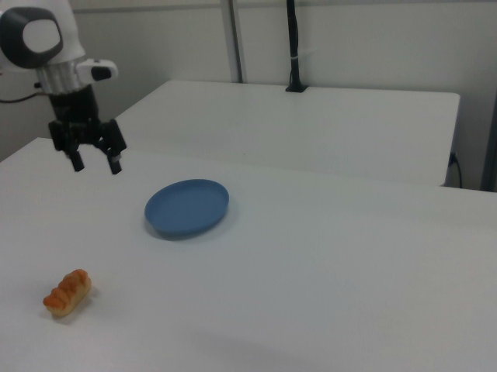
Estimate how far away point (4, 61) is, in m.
0.68
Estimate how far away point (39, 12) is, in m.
0.70
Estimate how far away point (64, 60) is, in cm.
77.1
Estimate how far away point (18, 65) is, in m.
0.69
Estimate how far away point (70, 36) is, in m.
0.77
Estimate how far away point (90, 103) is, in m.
0.83
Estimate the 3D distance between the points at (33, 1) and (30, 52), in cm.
8.5
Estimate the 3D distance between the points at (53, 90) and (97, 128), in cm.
9.6
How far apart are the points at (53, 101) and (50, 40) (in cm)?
12.9
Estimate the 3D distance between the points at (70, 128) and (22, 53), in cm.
20.0
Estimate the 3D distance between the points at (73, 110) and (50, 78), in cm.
6.3
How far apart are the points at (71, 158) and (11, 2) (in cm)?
30.5
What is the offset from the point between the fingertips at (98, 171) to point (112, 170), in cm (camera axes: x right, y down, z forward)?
3.7, 0.0, -3.3
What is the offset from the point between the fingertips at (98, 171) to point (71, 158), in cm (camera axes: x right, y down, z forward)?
-5.1, -2.5, -0.3
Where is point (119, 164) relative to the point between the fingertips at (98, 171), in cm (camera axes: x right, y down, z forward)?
4.9, -1.2, -2.8
